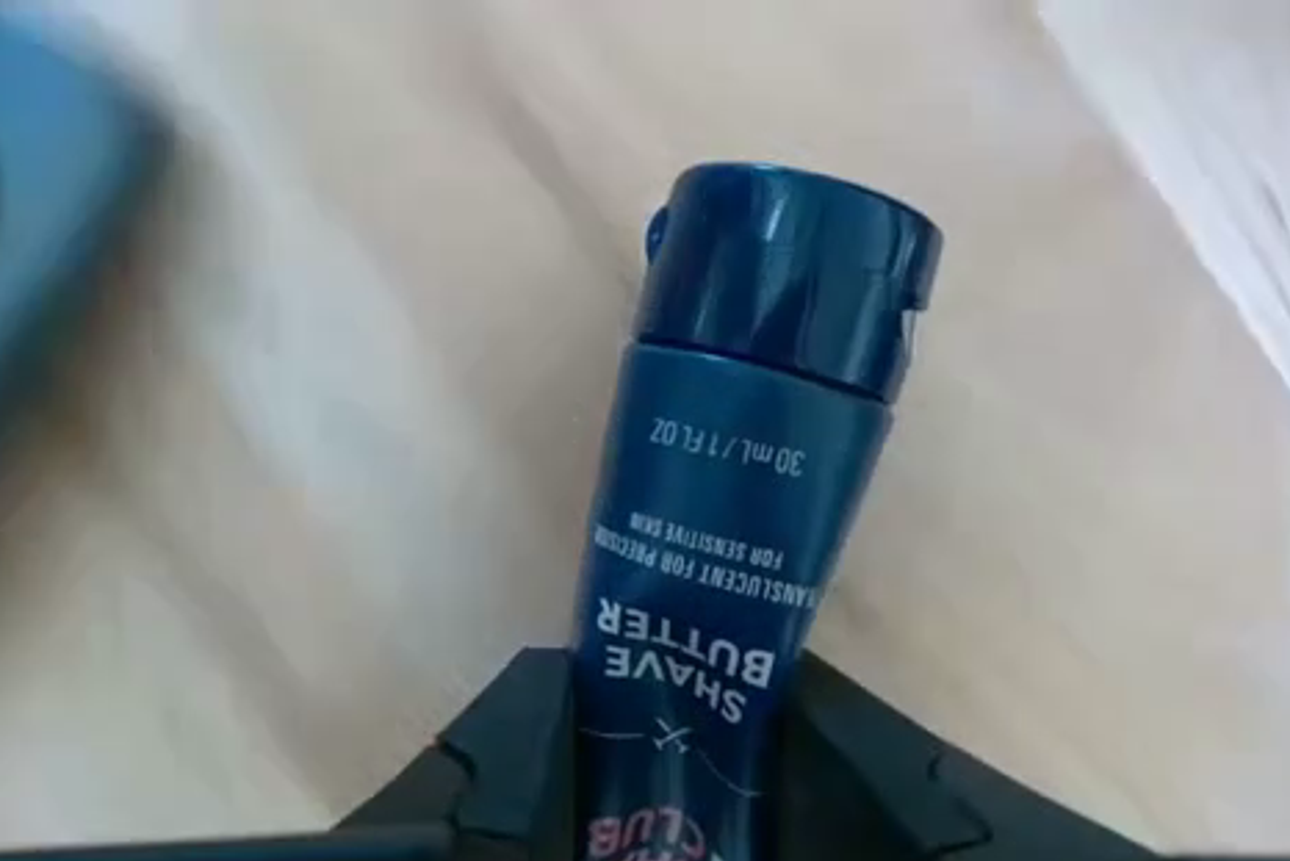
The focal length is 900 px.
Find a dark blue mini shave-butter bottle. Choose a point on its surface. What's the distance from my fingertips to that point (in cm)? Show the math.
Where the fingertips would meet: at (663, 665), depth ~ 11.0 cm
Dark blue mini shave-butter bottle: at (790, 258), depth ~ 8.1 cm
Forward = object depth - fingertip depth = 8.1 - 11.0 = -2.9 cm
Right of the fingertips ~ 0.9 cm
Down from the fingertips ~ -4.2 cm
Straight-line distance = sqrt(forward**2 + right**2 + down**2) = sqrt((-2.9)**2 + 0.9**2 + (-4.2)**2) = 5.2 cm
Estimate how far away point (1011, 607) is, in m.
0.122
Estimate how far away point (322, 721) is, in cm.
11.5
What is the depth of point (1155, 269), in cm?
12.4
